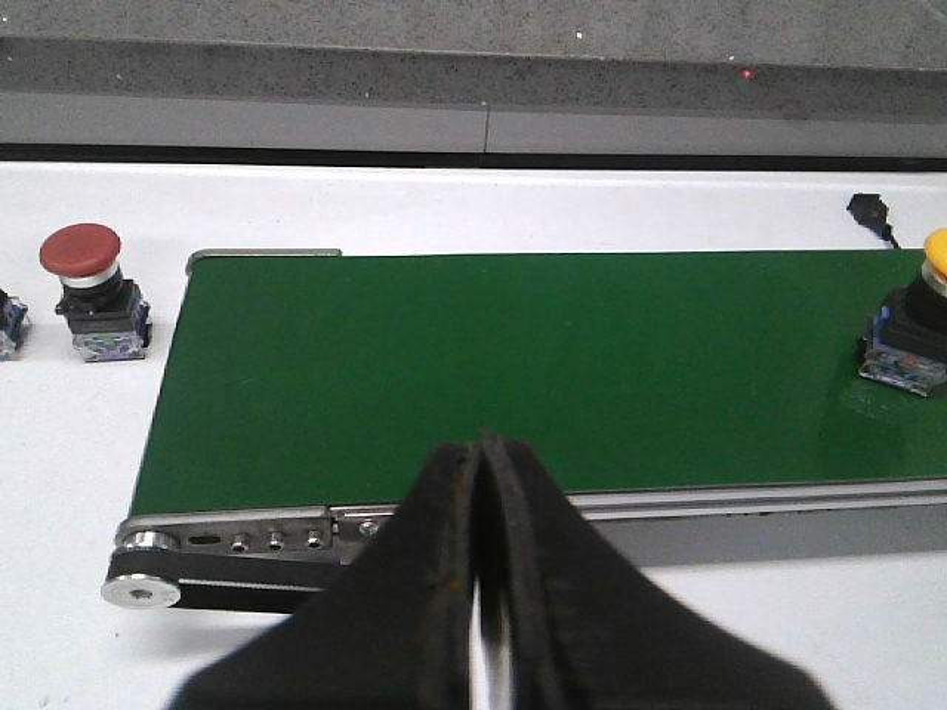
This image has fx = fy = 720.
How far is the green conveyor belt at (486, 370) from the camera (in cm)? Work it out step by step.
True span: about 33.1 cm
Opposite edges: (163, 386), (853, 354)
Span in the image = sqrt((853 - 163)^2 + (386 - 354)^2) = 691 px
Depth = focal length * true span / span in the image = 720 * 33.1 / 691 = 34.5 cm
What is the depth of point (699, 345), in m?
0.36
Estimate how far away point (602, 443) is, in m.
0.32
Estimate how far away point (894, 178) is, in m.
0.60
